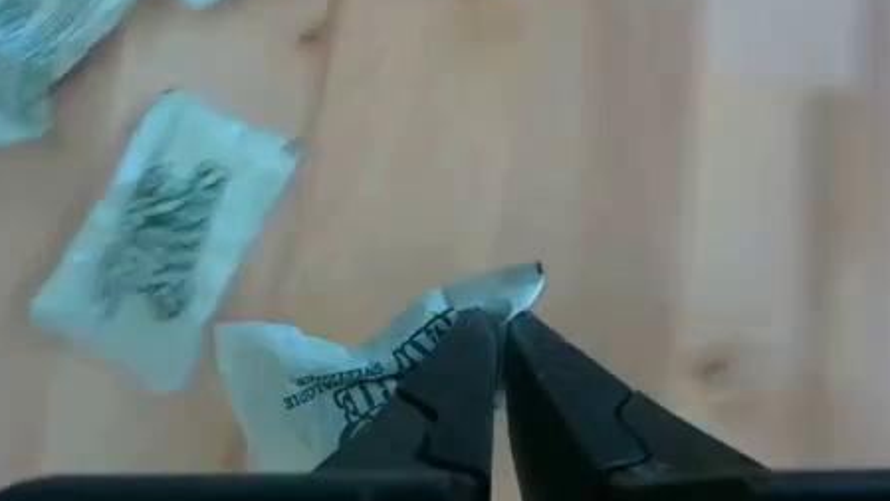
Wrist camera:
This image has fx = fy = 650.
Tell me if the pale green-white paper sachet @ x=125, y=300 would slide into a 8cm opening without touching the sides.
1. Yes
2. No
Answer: 1. Yes
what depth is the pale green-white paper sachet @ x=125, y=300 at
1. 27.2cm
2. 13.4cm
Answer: 2. 13.4cm
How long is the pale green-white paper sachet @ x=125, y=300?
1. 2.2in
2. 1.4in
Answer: 1. 2.2in
